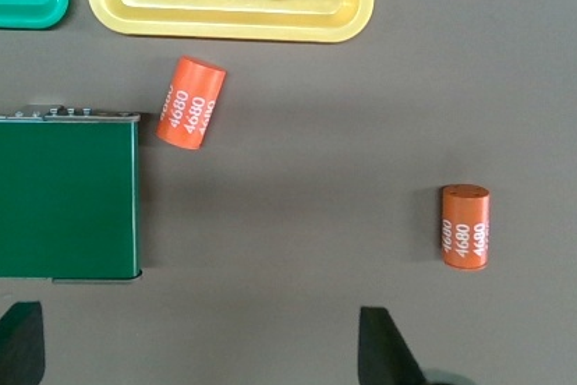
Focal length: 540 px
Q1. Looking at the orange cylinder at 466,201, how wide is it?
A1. 4.4 centimeters

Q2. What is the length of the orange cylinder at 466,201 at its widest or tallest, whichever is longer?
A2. 8.7 centimeters

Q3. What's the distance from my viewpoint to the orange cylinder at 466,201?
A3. 54.3 centimeters

